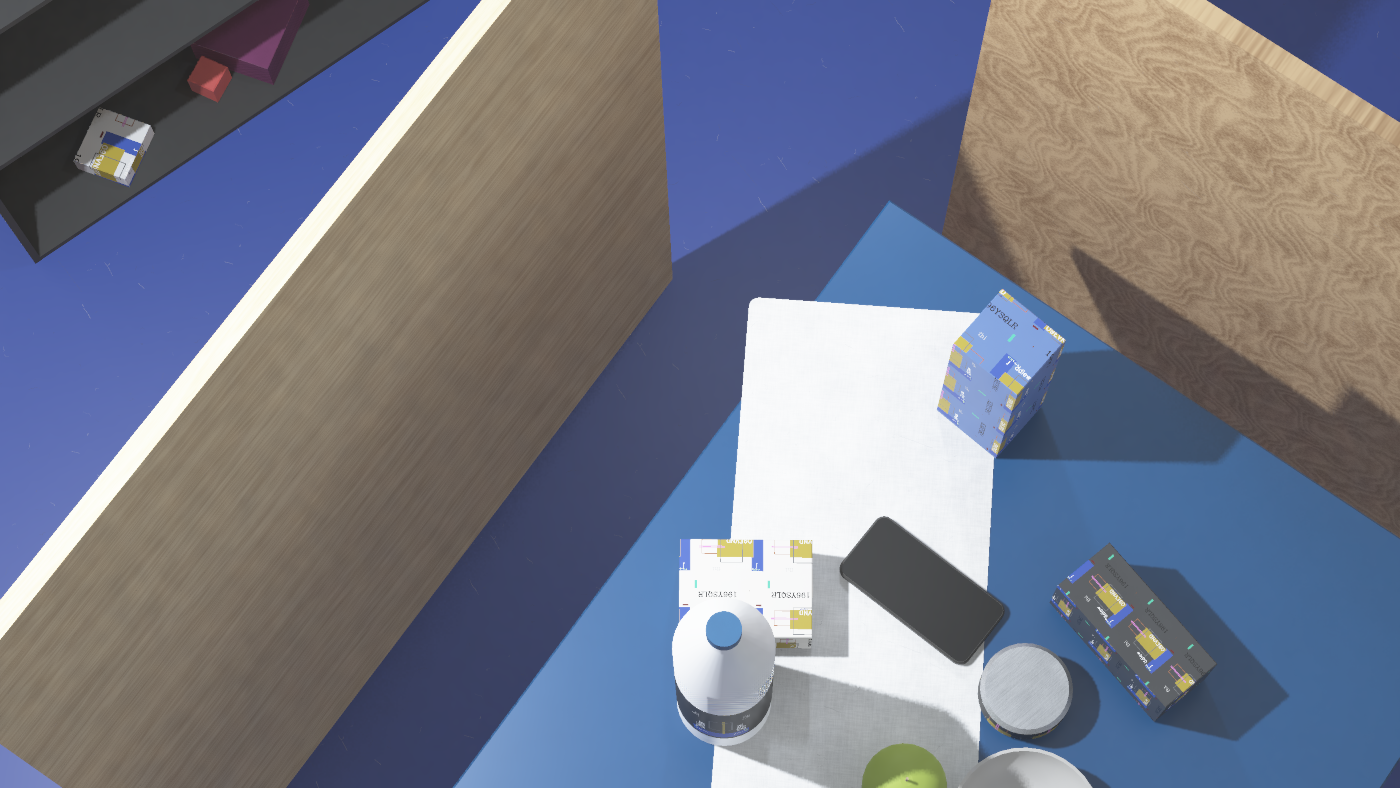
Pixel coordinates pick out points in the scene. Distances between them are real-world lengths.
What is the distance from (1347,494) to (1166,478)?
55.7 centimetres

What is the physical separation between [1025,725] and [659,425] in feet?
3.266

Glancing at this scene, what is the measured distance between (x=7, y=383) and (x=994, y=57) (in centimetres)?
139.1

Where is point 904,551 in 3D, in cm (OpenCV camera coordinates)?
(19.2, 14.8, 269.7)

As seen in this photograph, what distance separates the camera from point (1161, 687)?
8.501ft

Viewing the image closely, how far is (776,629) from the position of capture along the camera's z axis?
2635mm

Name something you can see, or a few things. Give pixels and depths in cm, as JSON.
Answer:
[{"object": "box", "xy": [753, 581], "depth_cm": 264.8}]

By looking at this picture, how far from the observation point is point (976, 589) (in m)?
2.686

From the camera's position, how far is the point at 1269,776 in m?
2.642

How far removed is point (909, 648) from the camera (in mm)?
2679

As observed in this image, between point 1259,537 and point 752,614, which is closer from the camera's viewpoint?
point 752,614

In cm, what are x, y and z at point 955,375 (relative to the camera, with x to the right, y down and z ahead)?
(23.2, -1.7, 261.4)

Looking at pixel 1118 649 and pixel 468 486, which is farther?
pixel 468 486

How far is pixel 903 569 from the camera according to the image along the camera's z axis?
269.2 cm

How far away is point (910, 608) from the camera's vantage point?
2.682 m

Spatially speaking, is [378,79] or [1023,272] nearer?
[1023,272]

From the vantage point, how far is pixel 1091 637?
2.644 m

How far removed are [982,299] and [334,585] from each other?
76.5 centimetres
